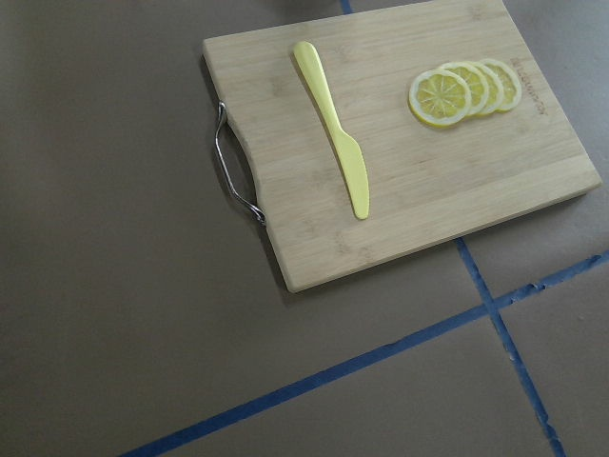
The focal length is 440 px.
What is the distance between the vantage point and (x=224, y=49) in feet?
1.31

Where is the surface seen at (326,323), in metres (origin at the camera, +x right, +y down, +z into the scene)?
(0.018, 0.075, 0.358)

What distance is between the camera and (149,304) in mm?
338

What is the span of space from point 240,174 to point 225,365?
0.515 feet

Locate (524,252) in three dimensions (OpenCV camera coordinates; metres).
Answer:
(0.204, 0.020, 0.412)

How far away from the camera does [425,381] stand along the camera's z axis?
35.9 cm

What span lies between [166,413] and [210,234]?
0.14 metres

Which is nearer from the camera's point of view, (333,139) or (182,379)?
(182,379)

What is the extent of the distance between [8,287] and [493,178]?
0.41m

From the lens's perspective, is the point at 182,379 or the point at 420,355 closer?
the point at 182,379

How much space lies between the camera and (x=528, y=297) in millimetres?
399

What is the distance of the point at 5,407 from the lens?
30.2cm

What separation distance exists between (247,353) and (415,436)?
0.15 m

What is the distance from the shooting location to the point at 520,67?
0.46 m

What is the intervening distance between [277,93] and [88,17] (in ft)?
0.61

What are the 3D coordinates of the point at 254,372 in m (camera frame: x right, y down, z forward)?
(-0.038, 0.108, 0.337)

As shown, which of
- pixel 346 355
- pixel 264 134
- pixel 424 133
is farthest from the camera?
pixel 424 133

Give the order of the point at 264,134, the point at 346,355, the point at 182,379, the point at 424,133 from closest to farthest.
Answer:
1. the point at 182,379
2. the point at 346,355
3. the point at 264,134
4. the point at 424,133

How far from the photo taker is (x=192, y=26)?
16.46 inches

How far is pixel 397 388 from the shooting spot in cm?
35.3

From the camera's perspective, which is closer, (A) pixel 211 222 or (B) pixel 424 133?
(A) pixel 211 222

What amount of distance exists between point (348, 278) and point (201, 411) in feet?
0.50

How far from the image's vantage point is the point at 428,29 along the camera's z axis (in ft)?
1.47
